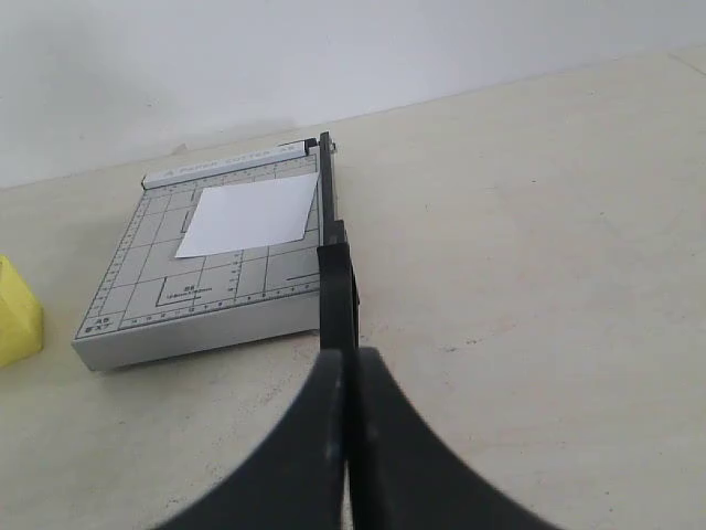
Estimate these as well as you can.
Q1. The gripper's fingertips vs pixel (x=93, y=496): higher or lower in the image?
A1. Higher

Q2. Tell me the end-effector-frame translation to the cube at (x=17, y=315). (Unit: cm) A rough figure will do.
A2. 24 cm left, 12 cm down and 26 cm forward

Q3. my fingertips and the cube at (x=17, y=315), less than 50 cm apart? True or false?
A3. True

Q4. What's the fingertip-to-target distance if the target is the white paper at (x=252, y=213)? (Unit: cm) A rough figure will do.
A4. Approx. 34 cm

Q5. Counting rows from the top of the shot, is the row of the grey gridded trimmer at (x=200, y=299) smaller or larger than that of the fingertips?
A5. Smaller

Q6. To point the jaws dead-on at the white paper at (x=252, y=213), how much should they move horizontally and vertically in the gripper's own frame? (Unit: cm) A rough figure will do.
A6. 8 cm left and 6 cm down

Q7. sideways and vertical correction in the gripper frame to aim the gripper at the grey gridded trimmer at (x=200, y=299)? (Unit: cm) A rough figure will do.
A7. 10 cm left and 10 cm down

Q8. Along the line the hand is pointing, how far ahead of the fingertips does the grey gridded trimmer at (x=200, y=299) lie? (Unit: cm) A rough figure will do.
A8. Approx. 23 cm

